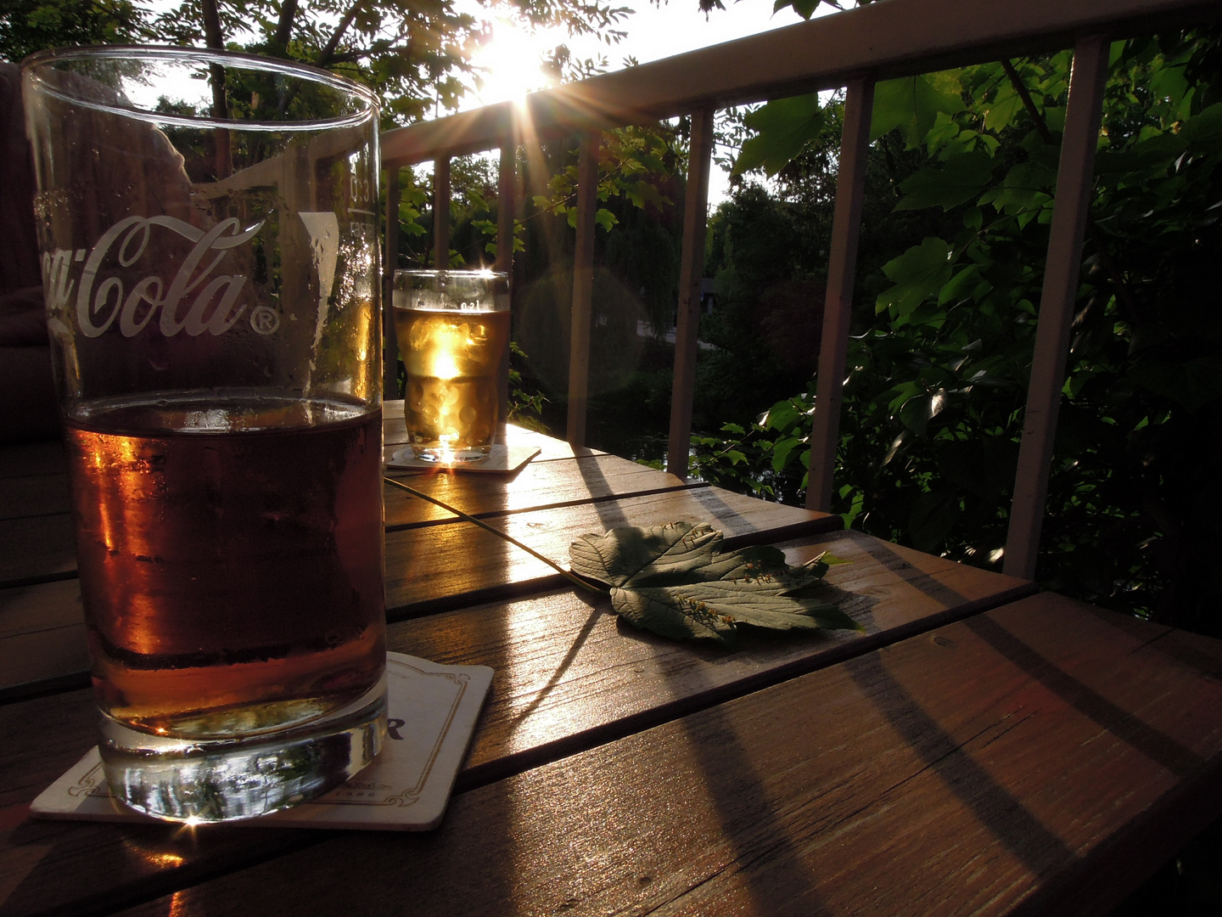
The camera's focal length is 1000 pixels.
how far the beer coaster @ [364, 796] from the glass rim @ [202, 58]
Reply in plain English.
About 158 millimeters apart.

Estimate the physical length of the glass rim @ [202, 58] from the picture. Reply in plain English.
That's around 73 millimeters.

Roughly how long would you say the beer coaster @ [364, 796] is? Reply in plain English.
It measures roughly 100 millimeters.

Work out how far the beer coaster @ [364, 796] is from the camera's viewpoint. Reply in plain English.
About 213 millimeters from the camera.

